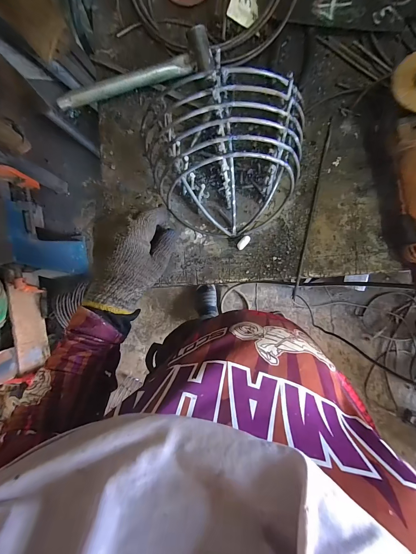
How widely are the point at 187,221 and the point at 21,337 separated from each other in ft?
3.529

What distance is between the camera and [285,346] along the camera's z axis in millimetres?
296

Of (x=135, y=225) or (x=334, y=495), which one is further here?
(x=135, y=225)

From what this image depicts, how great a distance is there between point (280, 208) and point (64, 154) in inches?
55.46

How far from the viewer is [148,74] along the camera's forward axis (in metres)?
0.397

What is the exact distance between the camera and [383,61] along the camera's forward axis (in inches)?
15.93

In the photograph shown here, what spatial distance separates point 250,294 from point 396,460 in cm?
107.7

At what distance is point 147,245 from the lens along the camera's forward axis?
36.4 centimetres

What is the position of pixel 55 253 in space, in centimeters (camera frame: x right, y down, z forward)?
(-76.0, -11.6, 130.5)

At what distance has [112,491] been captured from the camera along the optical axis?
14.0 cm

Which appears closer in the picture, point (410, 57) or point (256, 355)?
point (256, 355)

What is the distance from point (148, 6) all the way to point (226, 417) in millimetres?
596

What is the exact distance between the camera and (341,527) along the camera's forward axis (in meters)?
0.133

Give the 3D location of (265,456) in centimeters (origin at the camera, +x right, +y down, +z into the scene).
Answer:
(3.4, 10.7, 15.6)

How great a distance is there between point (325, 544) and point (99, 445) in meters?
0.131

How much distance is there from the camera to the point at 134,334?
4.333 feet

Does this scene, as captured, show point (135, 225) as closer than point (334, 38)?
Yes

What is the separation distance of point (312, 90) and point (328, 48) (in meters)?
0.067

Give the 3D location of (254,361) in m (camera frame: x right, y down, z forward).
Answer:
(0.047, 0.087, 0.268)

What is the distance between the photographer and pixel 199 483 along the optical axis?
149mm

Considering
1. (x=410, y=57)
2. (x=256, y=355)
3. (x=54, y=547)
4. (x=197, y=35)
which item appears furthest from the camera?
(x=197, y=35)

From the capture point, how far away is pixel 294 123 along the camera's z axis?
34.7 centimetres

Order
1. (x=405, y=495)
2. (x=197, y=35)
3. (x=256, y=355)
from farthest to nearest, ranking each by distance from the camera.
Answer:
(x=197, y=35) > (x=256, y=355) > (x=405, y=495)
